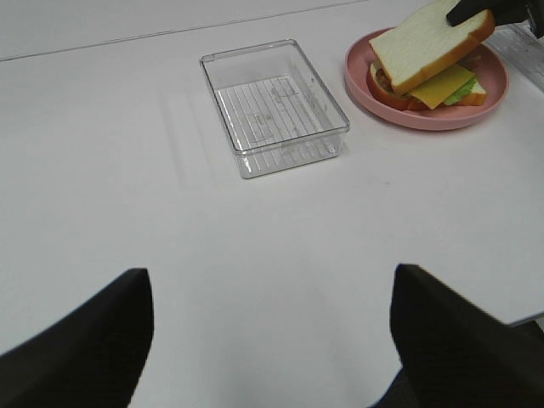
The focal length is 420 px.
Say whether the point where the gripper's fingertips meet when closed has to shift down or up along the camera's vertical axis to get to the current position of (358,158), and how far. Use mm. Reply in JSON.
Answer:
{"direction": "up", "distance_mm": 63}

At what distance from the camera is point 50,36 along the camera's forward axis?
0.671m

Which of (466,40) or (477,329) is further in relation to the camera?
(466,40)

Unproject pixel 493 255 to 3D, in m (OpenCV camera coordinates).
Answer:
(0.215, 0.068, 0.408)

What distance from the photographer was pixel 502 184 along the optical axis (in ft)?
1.532

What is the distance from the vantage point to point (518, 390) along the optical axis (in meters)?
0.064

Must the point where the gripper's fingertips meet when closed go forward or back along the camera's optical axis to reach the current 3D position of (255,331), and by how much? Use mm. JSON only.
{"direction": "forward", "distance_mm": 239}

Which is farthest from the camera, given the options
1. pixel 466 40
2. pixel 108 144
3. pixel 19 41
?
pixel 19 41

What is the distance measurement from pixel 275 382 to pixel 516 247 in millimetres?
267

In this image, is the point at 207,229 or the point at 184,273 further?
the point at 207,229

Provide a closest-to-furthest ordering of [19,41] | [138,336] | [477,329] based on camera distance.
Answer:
[477,329], [138,336], [19,41]

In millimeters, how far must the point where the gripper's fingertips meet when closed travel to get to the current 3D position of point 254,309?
264

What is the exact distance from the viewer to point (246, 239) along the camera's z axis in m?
0.422

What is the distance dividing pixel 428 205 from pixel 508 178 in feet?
0.343

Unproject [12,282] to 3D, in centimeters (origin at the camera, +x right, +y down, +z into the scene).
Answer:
(-23.9, 9.0, 39.3)

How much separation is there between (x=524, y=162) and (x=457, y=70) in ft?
0.451

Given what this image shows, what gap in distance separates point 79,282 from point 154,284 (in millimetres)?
70

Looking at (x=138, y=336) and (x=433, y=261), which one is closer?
(x=138, y=336)

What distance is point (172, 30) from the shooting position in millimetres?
680

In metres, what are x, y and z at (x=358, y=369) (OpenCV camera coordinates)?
(0.071, 0.148, 0.340)

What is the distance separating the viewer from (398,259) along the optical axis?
0.405 meters

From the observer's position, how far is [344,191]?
1.514 ft

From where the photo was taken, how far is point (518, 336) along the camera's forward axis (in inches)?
3.20

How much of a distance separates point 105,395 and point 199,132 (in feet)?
1.486

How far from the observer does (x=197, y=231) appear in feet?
1.405

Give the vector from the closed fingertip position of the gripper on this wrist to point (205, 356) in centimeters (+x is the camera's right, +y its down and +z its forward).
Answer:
(-5.4, 10.9, 22.6)

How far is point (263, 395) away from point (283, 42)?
0.428m
